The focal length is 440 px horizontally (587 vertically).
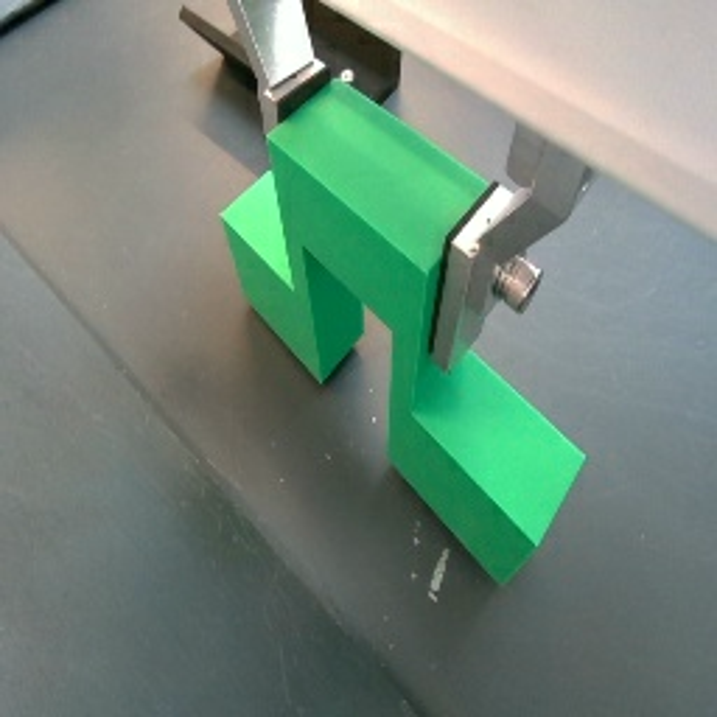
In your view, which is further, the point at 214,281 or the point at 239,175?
the point at 239,175

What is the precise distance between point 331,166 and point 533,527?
10.4 centimetres

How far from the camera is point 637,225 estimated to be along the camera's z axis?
0.26m

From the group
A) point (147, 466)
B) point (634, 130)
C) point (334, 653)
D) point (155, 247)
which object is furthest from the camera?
point (155, 247)

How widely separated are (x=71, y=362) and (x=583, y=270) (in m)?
0.27

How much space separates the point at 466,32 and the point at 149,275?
0.22m

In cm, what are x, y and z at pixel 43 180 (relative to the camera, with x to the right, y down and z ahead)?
(-19.7, -8.6, 27.8)

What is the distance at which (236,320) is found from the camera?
23.4 centimetres

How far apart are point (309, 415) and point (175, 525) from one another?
2.88 inches

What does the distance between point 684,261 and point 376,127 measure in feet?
0.71

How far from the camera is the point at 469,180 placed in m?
0.12

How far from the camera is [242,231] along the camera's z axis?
195 millimetres

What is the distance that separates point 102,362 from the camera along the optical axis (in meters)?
0.21

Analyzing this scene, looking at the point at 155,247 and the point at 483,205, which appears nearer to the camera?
the point at 483,205

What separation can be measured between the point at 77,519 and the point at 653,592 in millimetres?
222

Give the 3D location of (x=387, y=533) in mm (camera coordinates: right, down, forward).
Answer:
(16, 57, 190)

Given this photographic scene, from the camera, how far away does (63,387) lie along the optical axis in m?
0.18

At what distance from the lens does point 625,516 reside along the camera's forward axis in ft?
0.63

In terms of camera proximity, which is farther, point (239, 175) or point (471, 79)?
point (239, 175)

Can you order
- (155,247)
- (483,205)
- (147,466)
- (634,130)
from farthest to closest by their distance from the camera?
(155,247), (147,466), (483,205), (634,130)

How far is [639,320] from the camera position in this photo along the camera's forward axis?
0.760 ft

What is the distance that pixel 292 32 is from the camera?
5.34 inches

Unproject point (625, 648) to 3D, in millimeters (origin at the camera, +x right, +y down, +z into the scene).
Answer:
(109, 86, 172)
